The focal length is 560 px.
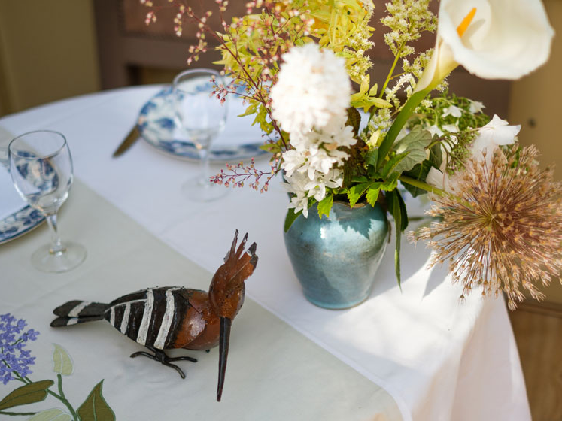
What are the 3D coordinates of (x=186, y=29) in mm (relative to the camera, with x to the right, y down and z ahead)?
(-343, -661, 2047)

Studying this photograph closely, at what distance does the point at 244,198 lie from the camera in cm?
103

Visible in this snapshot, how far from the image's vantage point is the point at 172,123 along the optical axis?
3.94 ft

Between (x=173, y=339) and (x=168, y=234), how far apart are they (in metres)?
0.30

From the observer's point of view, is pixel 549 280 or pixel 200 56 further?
pixel 200 56

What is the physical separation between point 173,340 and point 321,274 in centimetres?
21

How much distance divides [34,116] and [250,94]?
785 mm

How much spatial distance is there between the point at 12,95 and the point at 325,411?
2.29 m

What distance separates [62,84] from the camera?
2536mm

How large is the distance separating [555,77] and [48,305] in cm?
166

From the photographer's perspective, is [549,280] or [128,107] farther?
[128,107]

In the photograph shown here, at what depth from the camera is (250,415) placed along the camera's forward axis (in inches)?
25.2

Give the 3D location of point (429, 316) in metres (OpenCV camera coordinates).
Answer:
(0.20, 0.15, 0.78)

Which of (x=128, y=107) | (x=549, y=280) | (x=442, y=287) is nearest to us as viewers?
(x=549, y=280)

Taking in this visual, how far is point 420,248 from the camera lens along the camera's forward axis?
90 cm

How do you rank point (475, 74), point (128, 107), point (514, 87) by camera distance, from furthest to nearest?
point (514, 87) > point (128, 107) > point (475, 74)

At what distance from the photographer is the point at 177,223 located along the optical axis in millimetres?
968

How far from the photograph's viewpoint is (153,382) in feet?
2.24

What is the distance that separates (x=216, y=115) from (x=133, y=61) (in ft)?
4.25

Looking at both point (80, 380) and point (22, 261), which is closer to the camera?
point (80, 380)

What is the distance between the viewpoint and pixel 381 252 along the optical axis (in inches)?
29.8

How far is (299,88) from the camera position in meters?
0.49

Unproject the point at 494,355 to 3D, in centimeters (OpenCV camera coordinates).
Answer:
(33, 22, 87)
